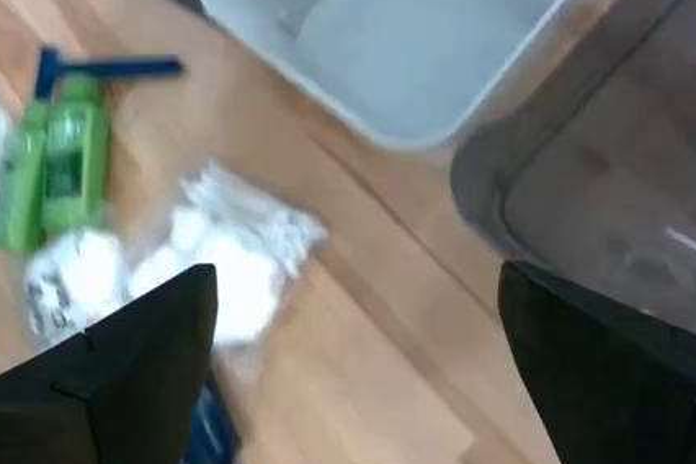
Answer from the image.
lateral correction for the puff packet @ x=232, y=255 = left
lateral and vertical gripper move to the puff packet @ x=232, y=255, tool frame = left 55 millimeters and down 64 millimeters
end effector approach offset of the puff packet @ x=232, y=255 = 147 millimeters
